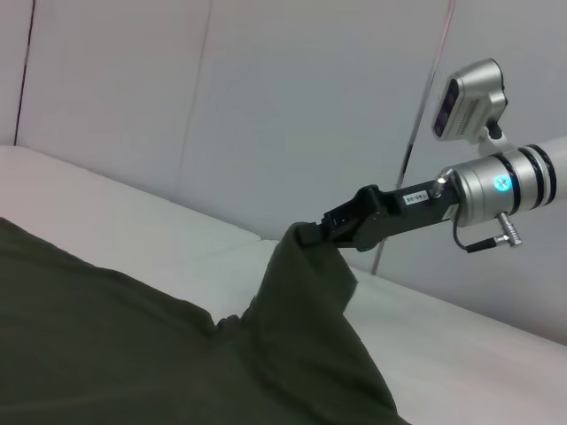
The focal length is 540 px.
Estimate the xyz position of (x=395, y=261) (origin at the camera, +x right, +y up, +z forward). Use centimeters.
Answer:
(18.0, -6.9, 82.6)

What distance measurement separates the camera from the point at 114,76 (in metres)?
1.018

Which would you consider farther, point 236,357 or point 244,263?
point 244,263

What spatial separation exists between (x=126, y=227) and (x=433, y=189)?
1.475 ft

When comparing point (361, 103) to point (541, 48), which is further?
point (361, 103)

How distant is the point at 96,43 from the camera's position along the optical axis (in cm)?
102.6

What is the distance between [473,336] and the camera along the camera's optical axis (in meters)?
0.668

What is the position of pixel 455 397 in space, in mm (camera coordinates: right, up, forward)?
(162, -164, 494)

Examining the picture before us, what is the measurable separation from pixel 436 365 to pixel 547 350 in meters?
0.217

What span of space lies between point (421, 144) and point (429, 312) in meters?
0.242

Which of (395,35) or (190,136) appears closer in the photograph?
(395,35)

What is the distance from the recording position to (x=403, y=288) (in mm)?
801

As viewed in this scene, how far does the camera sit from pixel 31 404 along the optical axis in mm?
335

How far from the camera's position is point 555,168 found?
0.494 m

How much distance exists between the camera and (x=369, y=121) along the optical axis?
32.21 inches

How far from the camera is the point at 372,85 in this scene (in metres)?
0.810

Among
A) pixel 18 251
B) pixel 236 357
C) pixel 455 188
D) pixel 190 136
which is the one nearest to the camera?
pixel 236 357

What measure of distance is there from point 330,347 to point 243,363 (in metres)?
0.074

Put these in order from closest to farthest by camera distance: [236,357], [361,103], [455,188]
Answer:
[236,357], [455,188], [361,103]

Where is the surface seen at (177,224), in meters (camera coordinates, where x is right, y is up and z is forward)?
(-0.156, -0.013, 0.842)

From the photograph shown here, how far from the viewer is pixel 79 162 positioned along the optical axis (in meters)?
1.074

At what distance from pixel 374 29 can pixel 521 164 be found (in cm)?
38.9

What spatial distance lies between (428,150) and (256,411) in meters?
0.526
